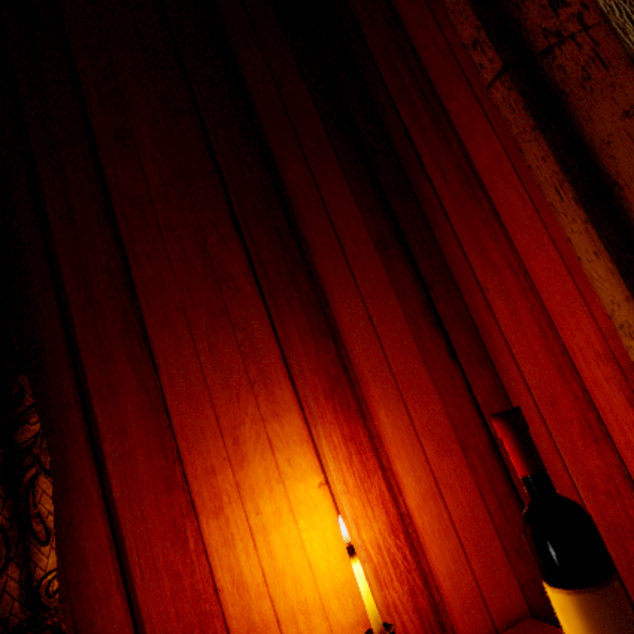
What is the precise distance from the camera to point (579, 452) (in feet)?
3.85

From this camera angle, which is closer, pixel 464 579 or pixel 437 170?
pixel 464 579

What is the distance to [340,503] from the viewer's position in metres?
1.11

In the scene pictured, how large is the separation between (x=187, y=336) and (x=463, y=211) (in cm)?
79

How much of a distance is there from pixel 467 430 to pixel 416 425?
0.14m

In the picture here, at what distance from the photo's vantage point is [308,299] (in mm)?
1240

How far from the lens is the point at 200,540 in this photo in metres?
0.99

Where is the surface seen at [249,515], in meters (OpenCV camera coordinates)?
(-0.15, 0.43, 1.04)

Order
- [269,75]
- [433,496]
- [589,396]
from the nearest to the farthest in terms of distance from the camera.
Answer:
[589,396], [433,496], [269,75]

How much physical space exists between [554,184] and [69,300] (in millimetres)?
1035

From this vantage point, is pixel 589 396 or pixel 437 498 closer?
pixel 589 396

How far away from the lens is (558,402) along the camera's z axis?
1.19 meters

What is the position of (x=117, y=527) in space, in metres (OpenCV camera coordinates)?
(-0.41, 0.42, 0.95)

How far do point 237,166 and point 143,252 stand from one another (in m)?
0.37

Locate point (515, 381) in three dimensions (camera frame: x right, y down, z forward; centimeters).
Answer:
(51, 16, 130)

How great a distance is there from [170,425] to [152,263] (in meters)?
0.39

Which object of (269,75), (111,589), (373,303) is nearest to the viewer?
(111,589)

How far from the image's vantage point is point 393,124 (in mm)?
1469

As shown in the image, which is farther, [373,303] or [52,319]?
[373,303]

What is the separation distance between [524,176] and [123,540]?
1.16 metres

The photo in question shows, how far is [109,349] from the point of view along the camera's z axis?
1049 millimetres

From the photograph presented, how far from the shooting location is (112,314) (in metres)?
1.07

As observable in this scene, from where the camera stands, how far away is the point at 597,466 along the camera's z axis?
1.14 m
